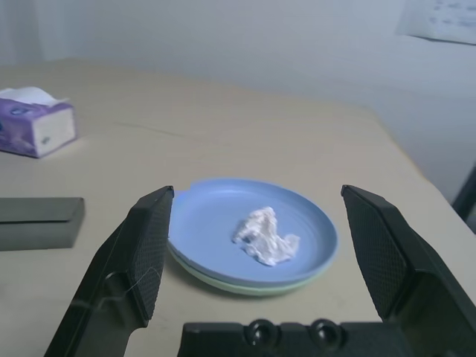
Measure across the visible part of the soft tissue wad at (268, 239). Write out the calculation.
Real size ≈ 6.6 cm
Endpoints: (246, 219), (290, 258)
Apparent size = √((290 - 246)² + (258 - 219)²) = 59 px
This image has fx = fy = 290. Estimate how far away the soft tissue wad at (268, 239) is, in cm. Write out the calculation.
Depth = focal length · real size / apparent size = 290 · 6.6 / 59 = 32.4 cm
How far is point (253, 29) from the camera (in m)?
1.09
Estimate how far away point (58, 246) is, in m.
0.30
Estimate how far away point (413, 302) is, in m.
0.08
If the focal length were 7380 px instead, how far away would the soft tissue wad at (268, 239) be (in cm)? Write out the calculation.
Depth = focal length · real size / apparent size = 7380 · 6.6 / 59 = 825.6 cm
